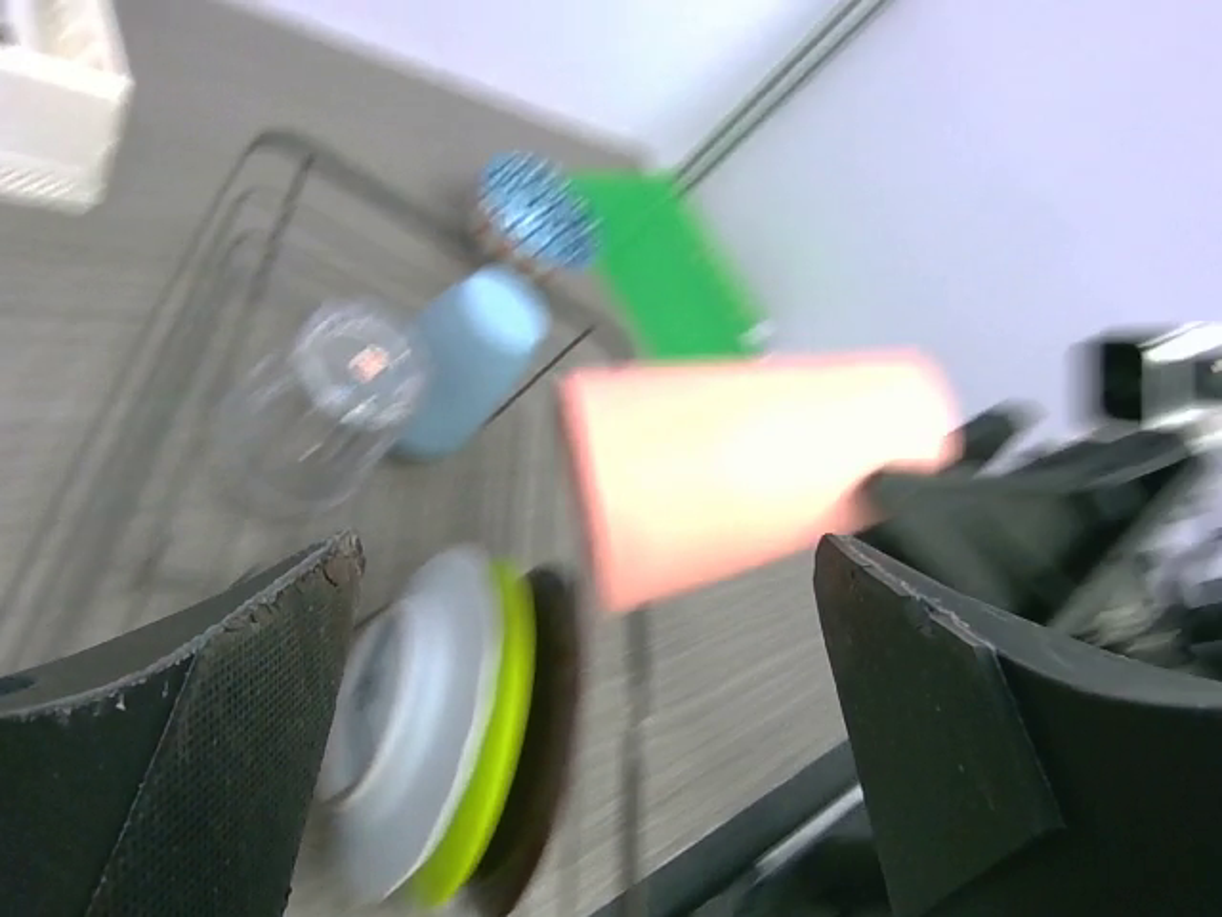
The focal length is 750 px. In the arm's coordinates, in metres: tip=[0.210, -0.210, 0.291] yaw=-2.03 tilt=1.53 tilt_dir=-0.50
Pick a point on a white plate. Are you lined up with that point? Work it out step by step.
White plate: at (417, 692)
Going straight down, the gripper lands at: (207, 805)
Gap right in the image ≈ 0.039 m
Gap up in the image ≈ 0.026 m
Image right, in the arm's axes = (cos(yaw), sin(yaw)) = (cos(-2.03), sin(-2.03)) = (-0.443, -0.896)
Image up, in the arm's axes = (-sin(yaw), cos(yaw)) = (0.896, -0.443)
Move = gap right * image right + gap up * image up = 0.039 * (-0.443, -0.896) + 0.026 * (0.896, -0.443) = (0.006, -0.046) m
Goal = tip + move = (0.210, -0.210) + (0.006, -0.046) = (0.216, -0.256) m
Distance to move = sqrt(0.006^2 + (-0.046)^2) = 0.046 m
Lined up (within 0.02 m)? 0.046 >= 0.02, so no
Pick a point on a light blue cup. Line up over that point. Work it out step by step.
Light blue cup: at (482, 333)
Going straight down, the gripper lands at: (207, 805)
Gap right in the image ≈ 0.041 m
Gap up in the image ≈ 0.215 m
Image right, in the arm's axes = (cos(yaw), sin(yaw)) = (cos(-2.03), sin(-2.03)) = (-0.443, -0.896)
Image up, in the arm's axes = (-sin(yaw), cos(yaw)) = (0.896, -0.443)
Move = gap right * image right + gap up * image up = 0.041 * (-0.443, -0.896) + 0.215 * (0.896, -0.443) = (0.174, -0.132) m
Goal = tip + move = (0.210, -0.210) + (0.174, -0.132) = (0.384, -0.342) m
Distance to move = sqrt(0.174^2 + (-0.132)^2) = 0.218 m
Lined up already (within 0.02 m)? 0.218 >= 0.02, so no
